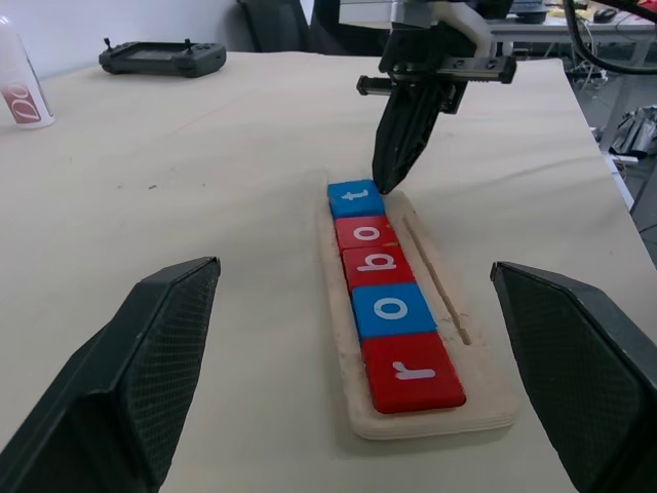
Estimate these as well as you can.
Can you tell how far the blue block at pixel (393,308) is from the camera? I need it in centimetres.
18 cm

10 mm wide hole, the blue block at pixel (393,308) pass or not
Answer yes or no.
no

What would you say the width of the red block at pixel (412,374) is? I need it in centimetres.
3 cm

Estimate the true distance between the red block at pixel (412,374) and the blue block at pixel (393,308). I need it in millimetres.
36 mm

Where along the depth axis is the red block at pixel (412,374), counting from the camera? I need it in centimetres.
16 cm

